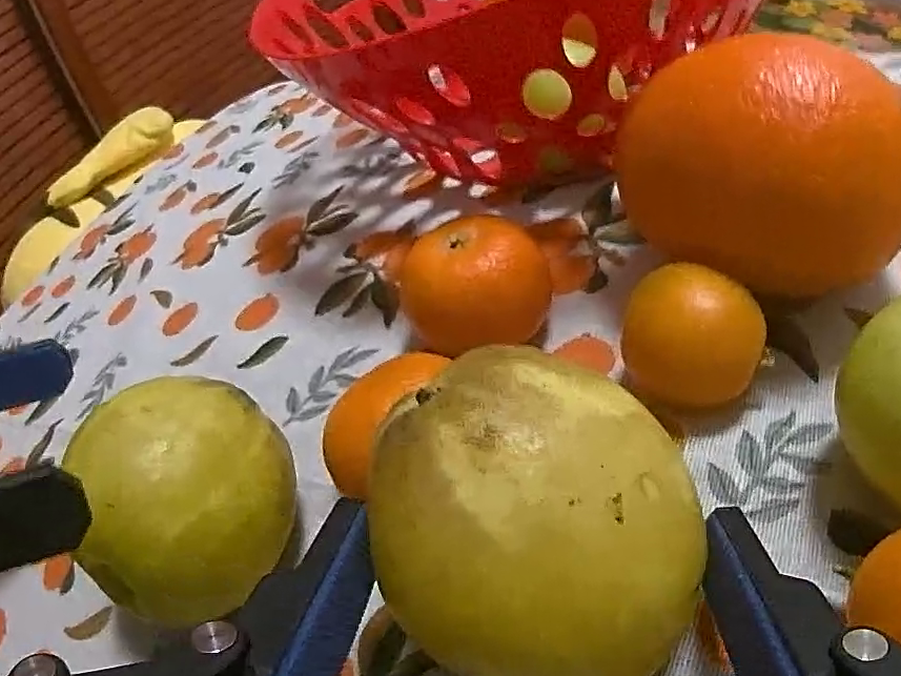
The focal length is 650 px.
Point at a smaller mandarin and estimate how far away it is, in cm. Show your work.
Pixel: (692, 338)
Edge pixels: (623, 315), (759, 360)
Size in pixels = √((759 - 623)² + (360 - 315)²) = 143 px
True size ≈ 3.4 cm
Distance from the camera = focal length × true size / size in pixels = 650 × 3.4 / 143 = 15.5 cm
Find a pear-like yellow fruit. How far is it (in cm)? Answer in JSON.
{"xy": [534, 509], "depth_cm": 8.9}
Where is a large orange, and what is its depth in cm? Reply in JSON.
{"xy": [768, 158], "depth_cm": 13.7}
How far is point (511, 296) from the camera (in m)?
0.175
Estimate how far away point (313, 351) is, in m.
0.217
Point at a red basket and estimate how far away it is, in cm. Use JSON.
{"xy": [488, 91], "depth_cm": 18.5}
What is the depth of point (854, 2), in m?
1.031
